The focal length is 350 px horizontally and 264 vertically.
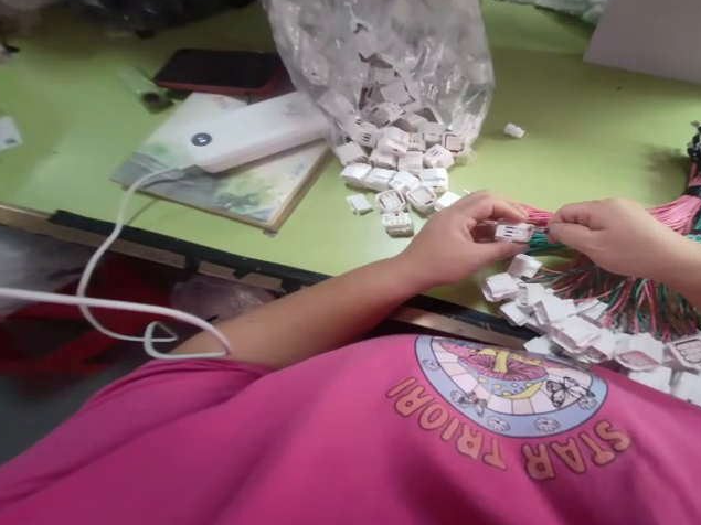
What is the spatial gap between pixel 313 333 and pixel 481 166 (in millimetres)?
297

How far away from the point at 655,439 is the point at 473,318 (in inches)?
7.63

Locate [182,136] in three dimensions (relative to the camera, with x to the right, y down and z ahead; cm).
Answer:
(-16.6, -17.7, 45.7)

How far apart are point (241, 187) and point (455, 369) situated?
0.348 meters

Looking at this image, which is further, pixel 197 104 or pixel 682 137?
pixel 197 104

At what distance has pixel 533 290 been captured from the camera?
266 mm

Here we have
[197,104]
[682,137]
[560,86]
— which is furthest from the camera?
[197,104]

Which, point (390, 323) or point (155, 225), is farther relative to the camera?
point (155, 225)

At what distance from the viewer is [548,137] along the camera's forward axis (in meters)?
0.370

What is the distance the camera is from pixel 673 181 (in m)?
0.309

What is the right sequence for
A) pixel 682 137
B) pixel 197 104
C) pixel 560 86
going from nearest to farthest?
pixel 682 137, pixel 560 86, pixel 197 104

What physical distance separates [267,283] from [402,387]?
24.6 centimetres

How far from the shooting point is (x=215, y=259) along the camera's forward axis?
0.435 meters

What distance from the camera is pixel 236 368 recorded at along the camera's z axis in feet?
0.978

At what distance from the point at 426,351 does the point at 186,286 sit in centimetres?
97.3

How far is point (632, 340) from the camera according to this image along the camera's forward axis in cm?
20.2

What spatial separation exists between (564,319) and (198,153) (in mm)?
424

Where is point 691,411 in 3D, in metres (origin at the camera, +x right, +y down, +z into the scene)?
(0.213, 0.128, 0.162)

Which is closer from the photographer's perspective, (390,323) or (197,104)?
(390,323)

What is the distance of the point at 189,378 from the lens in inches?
11.18

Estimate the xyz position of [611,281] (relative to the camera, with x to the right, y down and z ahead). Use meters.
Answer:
(0.245, 0.023, 0.273)

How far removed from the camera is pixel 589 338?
213mm

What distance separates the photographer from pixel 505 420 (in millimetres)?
180
